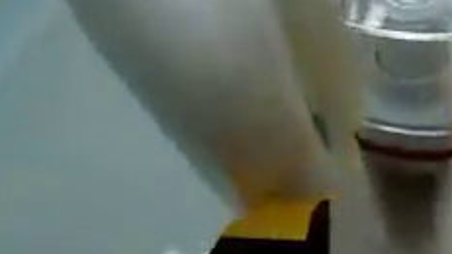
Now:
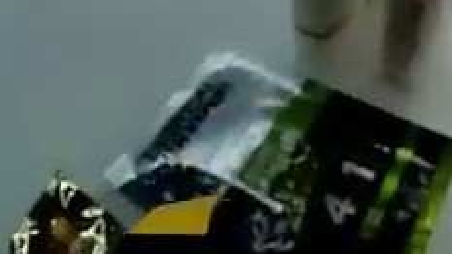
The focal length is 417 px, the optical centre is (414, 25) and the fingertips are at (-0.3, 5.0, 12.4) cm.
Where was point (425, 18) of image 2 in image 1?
[440, 187]
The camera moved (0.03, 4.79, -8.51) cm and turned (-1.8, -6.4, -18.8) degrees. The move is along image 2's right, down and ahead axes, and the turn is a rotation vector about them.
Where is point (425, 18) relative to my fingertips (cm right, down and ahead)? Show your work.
Match in image 1: (440, 187)
Lens distortion: small
With the camera's turn undone = (440, 187) rotated by (1.8, 6.4, 18.8) degrees = (434, 181)
Parallax in y = 181 - 18 = 163 px
Pixels from centre = 181 - 25 = 156 px
Depth = (focal length * move down - pixels from centre * move ahead) / parallax = (417 * 4.79 - 156 * (-8.51)) / 163 = (1997.43 - (-1327.56)) / 163 = 3324.99 / 163 = 20.4 cm
Right of the camera = (x - centre x) * depth / focal length = (425 - 414) * 20.4 / 417 = 0.5 cm
Down from the camera = (y - centre y) * depth / focal length = (18 - 25) * 20.4 / 417 = -0.3 cm
From the fingertips = (right, down, depth) - fingertips = (0.5, -0.3, 20.4) - (-0.3, 5.0, 12.4) = (0.8, -5.3, 8.0) cm
Between the fingers? no
